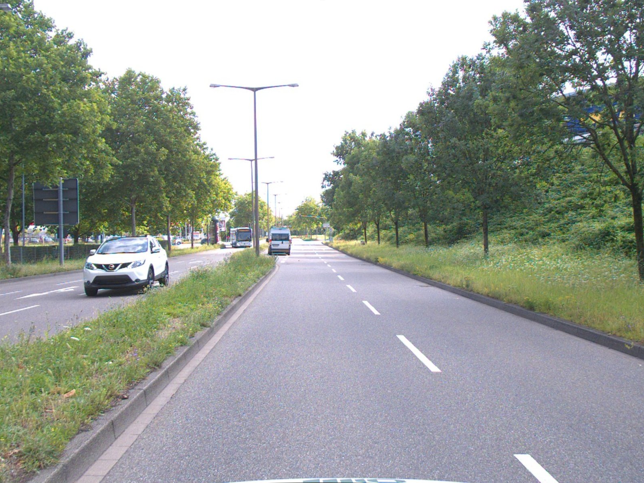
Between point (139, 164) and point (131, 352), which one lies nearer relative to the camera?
point (131, 352)

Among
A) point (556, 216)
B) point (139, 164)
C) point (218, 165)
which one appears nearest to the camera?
point (556, 216)

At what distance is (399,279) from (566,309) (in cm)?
1334

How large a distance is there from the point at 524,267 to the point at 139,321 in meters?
16.5

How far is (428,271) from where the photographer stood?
25089 mm

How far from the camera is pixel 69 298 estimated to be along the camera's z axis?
1746cm

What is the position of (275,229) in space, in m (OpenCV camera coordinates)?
(-4.45, -1.13, 62.88)

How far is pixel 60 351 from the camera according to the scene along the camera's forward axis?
5.93 m

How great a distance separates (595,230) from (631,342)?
665 inches

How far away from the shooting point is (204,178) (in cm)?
7089

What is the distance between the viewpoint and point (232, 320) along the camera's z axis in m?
12.3

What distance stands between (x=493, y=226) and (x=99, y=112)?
26.8m

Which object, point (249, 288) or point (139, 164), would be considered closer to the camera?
point (249, 288)

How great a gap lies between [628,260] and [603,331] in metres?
12.1

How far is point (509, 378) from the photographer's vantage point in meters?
7.43

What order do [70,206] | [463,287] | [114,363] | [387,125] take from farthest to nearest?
[387,125] → [70,206] → [463,287] → [114,363]

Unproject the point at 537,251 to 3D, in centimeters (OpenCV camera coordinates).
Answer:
(887, 39, 2676)

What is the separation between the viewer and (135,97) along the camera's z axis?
54.7 metres

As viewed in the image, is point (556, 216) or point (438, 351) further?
point (556, 216)

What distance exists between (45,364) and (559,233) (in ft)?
89.1

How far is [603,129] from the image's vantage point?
1813cm

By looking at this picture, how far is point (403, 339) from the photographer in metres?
10.2

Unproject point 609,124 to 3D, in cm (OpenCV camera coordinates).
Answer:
(759, -294, 1714)
